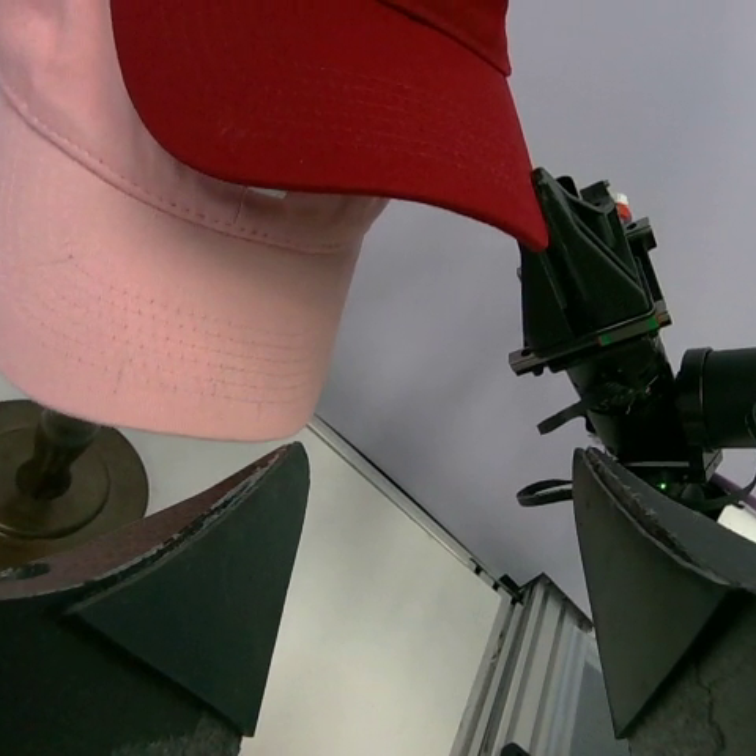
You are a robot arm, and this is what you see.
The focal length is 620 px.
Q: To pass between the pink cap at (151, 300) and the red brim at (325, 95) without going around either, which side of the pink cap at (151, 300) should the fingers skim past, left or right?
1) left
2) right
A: 2)
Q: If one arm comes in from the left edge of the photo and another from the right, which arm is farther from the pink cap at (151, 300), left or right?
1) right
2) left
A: 1)
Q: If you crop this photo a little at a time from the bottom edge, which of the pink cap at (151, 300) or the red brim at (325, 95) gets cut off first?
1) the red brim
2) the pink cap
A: 2)
